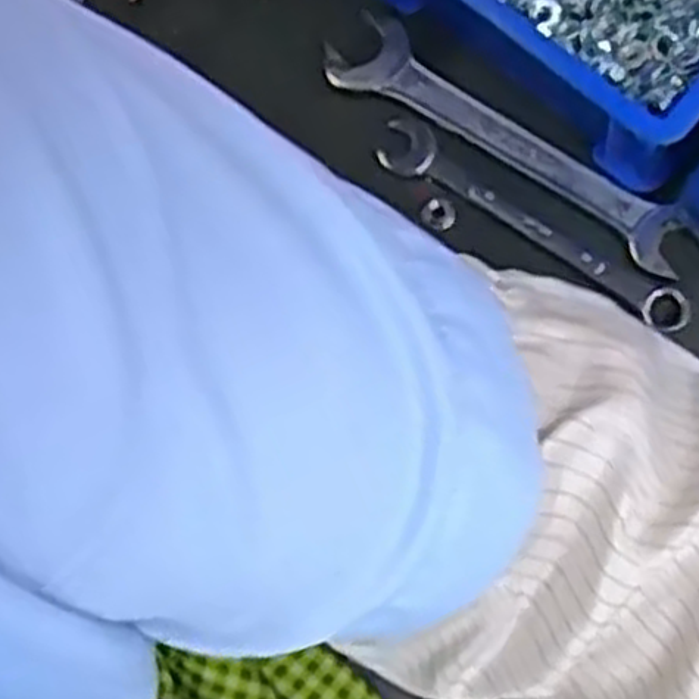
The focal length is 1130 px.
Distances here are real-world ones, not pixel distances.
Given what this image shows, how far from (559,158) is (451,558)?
22.7 cm

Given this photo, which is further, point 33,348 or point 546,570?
point 546,570

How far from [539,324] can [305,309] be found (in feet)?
0.254

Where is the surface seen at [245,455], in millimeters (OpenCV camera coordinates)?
(-16, 16, 182)

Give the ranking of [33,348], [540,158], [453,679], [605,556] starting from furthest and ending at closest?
[540,158] → [453,679] → [605,556] → [33,348]

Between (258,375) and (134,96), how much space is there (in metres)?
0.046

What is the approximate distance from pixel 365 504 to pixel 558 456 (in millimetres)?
52

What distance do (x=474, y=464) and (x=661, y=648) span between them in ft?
0.242

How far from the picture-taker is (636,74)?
0.367 m

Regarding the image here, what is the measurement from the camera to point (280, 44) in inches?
17.23

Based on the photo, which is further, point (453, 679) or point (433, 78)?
point (433, 78)

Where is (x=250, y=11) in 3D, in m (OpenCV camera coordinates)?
(-0.038, -0.131, 0.439)

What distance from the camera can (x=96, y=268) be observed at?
0.155m

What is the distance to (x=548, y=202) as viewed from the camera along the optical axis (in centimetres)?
41.2

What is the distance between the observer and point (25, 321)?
0.150 metres

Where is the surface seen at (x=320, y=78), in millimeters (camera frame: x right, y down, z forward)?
(-11, -104, 432)

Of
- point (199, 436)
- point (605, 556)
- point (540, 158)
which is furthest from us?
point (540, 158)

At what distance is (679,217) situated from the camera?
1.291 ft

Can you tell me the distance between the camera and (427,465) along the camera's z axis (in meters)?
0.206

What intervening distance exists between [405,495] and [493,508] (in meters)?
0.024

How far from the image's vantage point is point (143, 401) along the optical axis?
16.7 cm

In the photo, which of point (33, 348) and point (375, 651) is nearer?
point (33, 348)

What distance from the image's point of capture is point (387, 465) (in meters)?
0.200
